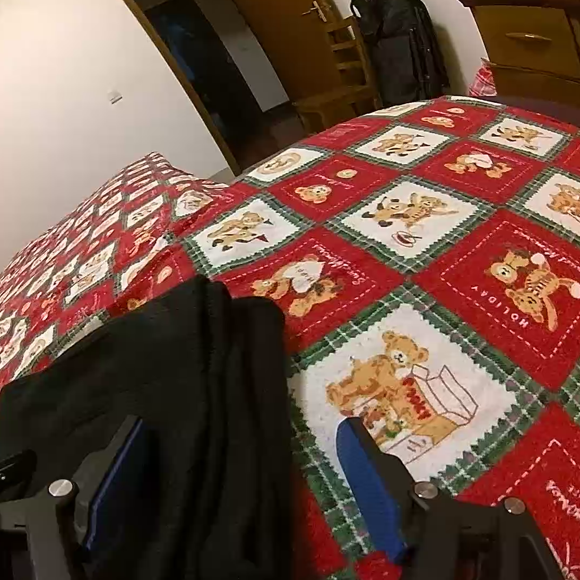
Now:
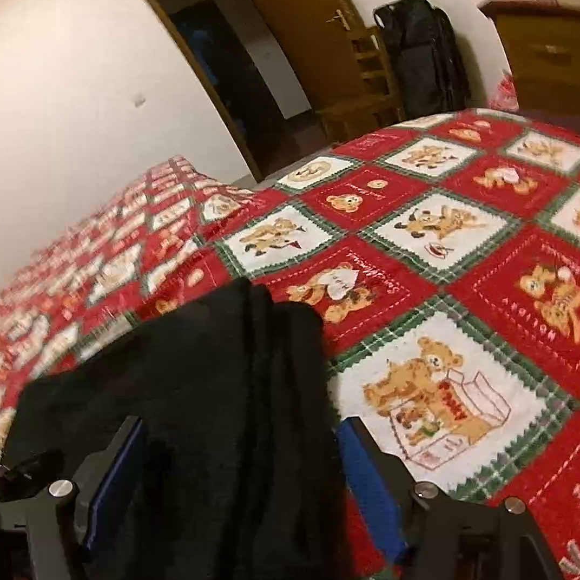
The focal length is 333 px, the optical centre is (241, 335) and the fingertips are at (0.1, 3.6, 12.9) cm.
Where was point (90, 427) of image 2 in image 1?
[64, 427]
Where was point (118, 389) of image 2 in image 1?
[87, 389]
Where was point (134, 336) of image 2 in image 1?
[100, 335]
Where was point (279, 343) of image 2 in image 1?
[238, 340]
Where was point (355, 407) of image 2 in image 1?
[318, 406]
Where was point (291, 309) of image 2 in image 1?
[253, 304]
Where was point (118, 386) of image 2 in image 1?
[87, 387]
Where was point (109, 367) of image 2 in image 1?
[79, 368]
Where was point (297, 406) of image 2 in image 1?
[255, 406]
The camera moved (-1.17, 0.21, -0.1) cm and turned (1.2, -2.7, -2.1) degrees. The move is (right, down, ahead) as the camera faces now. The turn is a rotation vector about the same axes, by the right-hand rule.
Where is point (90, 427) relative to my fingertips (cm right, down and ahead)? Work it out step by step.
In image 1: (64, 427)
Lens distortion: too large to triangulate
Depth: about 16.1 cm
Right of the camera: about -8.1 cm
Down from the camera: about 4.9 cm
From the fingertips = (right, down, depth) - fingertips = (-8.1, 4.9, 16.1) - (0.1, 3.6, 12.9) = (-8.2, 1.3, 3.2) cm
Would closing now pinch that exact spot? no
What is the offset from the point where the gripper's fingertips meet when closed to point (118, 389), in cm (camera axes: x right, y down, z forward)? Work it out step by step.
In image 1: (87, 389)
Lens distortion: too large to triangulate
Depth: about 16.4 cm
Right of the camera: about -6.4 cm
Down from the camera: about 2.8 cm
From the fingertips = (right, down, depth) - fingertips = (-6.4, 2.8, 16.4) - (0.1, 3.6, 12.9) = (-6.5, -0.8, 3.5) cm
Would closing now pinch that exact spot? no
